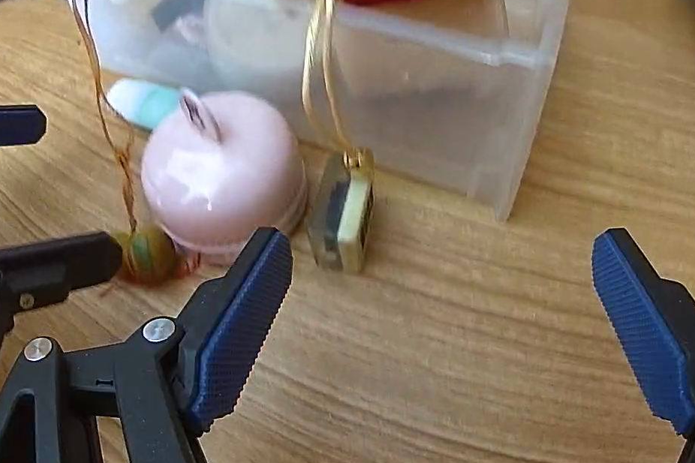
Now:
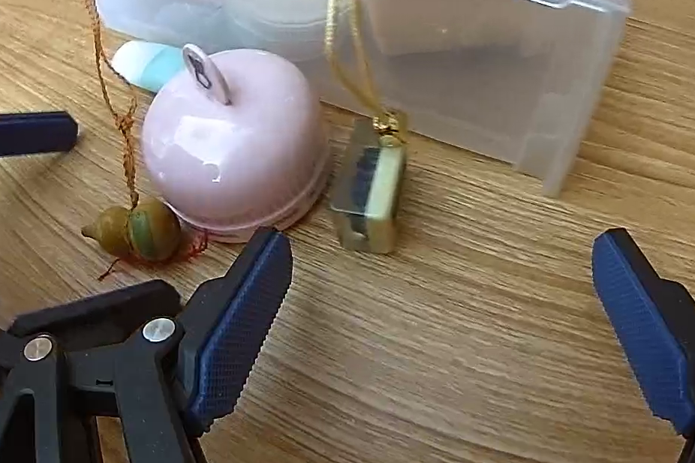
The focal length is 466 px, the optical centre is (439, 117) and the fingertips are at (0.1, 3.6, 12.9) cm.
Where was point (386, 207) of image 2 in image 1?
[355, 231]
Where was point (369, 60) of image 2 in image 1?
[340, 105]
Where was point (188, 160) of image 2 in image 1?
[181, 190]
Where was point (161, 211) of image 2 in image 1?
[158, 235]
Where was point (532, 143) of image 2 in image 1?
[482, 175]
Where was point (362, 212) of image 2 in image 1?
[335, 236]
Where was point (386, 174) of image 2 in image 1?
[355, 203]
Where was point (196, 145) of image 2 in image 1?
[189, 177]
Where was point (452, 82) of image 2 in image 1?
[412, 122]
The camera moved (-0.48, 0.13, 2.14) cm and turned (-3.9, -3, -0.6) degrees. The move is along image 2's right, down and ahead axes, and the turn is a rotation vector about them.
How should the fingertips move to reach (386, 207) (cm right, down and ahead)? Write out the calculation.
Match in image 1: (355, 231)
Lens distortion: too large to triangulate
Depth by eye ≈ 12.2 cm
Right of the camera = (x - centre x) · depth / focal length = (386 - 439) · 12.2 / 466 = -1.4 cm
Down from the camera = (y - centre y) · depth / focal length = (207 - 117) · 12.2 / 466 = 2.4 cm
Offset = (right, down, depth) - fingertips = (-1.4, 2.4, 12.2) - (0.1, 3.6, 12.9) = (-1.5, -1.2, -0.7) cm
Would the fingertips close on that exact spot? maybe
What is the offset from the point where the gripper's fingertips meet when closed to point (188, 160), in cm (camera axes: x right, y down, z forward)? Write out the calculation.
Match in image 1: (181, 190)
Lens distortion: too large to triangulate
Depth by eye ≈ 11.3 cm
Right of the camera ≈ -6.8 cm
Down from the camera ≈ 1.2 cm
Offset = (right, down, depth) - fingertips = (-6.8, 1.2, 11.3) - (0.1, 3.6, 12.9) = (-6.9, -2.4, -1.6) cm
Would the fingertips close on that exact spot? no
